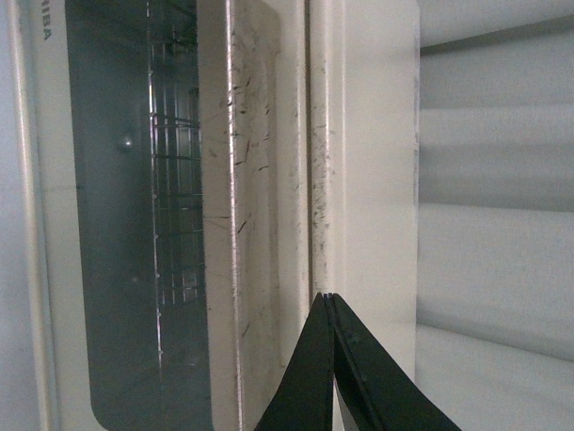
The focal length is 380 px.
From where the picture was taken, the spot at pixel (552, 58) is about 26 cm away.
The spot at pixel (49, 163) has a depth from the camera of 20 cm.
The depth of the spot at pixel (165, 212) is 29 cm.
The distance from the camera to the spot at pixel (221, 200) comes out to 10 cm.
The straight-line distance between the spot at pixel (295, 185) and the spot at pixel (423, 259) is 21 cm.
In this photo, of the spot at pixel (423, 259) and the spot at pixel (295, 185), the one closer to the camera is the spot at pixel (295, 185).
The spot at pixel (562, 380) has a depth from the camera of 25 cm.
